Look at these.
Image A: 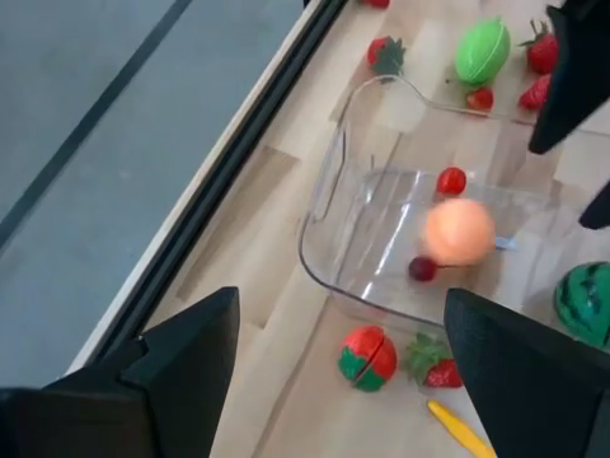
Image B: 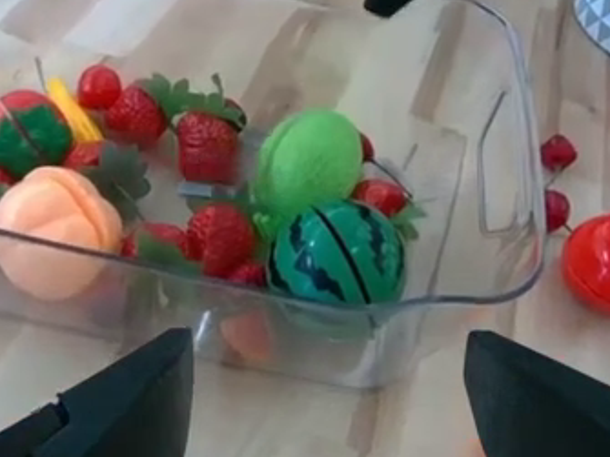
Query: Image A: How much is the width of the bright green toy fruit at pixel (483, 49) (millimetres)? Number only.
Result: 63
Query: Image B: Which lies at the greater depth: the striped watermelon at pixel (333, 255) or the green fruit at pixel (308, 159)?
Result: green fruit
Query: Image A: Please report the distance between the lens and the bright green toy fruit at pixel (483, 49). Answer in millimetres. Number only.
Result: 388
